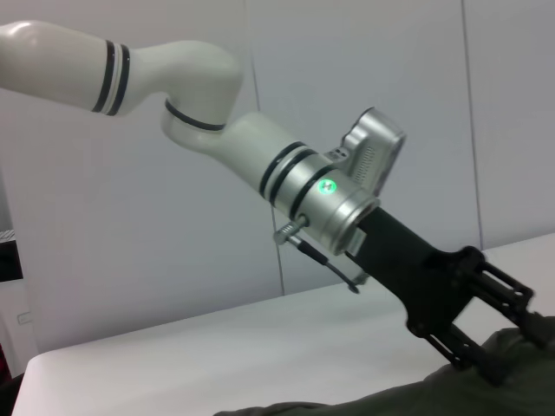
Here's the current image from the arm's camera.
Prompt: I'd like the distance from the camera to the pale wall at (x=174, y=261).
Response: Approximately 86 centimeters.

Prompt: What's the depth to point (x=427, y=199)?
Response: That's 100 centimeters.

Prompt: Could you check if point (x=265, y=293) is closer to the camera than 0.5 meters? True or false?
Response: False.

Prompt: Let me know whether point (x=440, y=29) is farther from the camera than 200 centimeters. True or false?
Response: False.

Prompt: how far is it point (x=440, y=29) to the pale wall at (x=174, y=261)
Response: Best guess: 63 centimeters.

